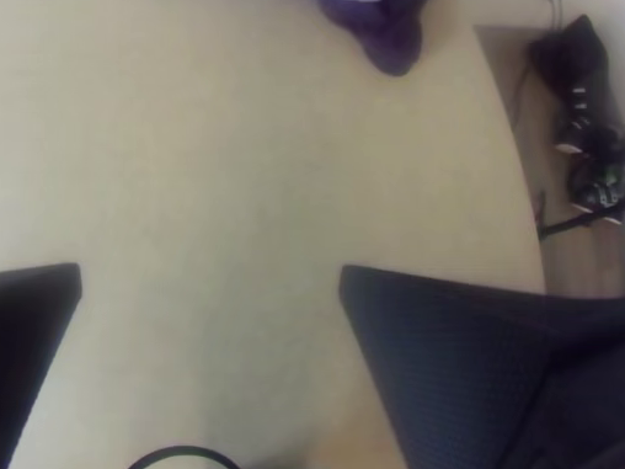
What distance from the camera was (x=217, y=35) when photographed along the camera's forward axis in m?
0.31

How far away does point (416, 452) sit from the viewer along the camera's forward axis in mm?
84

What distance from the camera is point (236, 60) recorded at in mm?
312

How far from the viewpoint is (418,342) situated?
3.26 inches

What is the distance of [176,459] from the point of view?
0.27 metres

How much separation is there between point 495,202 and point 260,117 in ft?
0.67

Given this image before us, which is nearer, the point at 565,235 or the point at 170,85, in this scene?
the point at 170,85

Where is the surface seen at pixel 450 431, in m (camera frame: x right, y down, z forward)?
(0.028, 0.038, 0.073)

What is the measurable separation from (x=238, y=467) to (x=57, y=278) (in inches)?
9.67

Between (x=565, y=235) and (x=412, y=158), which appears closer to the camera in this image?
(x=412, y=158)

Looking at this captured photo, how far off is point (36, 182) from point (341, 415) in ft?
0.95

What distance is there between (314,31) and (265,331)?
0.792ft

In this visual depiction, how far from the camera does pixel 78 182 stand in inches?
11.01

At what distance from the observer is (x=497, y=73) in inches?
53.63

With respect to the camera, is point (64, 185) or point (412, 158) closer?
point (64, 185)

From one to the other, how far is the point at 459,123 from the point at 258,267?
20.1 cm

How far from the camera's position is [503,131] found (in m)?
0.34

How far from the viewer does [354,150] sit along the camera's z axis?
1.035ft

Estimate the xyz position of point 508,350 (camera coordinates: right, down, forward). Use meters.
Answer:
(0.032, 0.019, 0.060)

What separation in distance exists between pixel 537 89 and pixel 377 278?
5.388 ft

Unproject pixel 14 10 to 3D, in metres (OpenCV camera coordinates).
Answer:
(-0.279, -0.211, 0.287)
